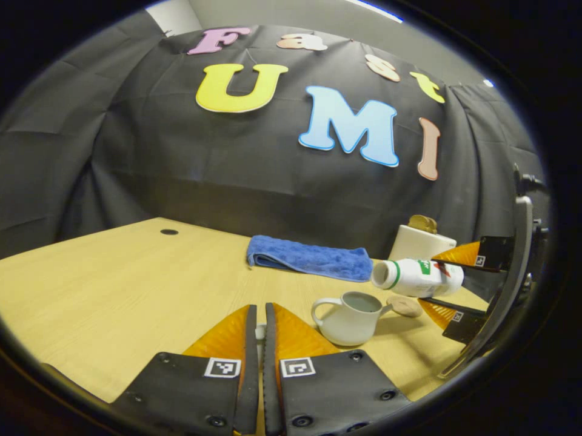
(1) What distance is the surface at column 181, row 248 from the camera at in centimeters?
Solution: 42.6 cm
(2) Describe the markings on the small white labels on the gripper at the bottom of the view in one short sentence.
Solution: They have black-and-white square marker patterns printed on them.
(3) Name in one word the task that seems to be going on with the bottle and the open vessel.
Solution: Pouring
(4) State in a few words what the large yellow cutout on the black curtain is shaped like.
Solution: The letter U
(5) which is deeper the open teapot seen at column 349, row 317 or the surface at column 383, row 101
Solution: The surface at column 383, row 101
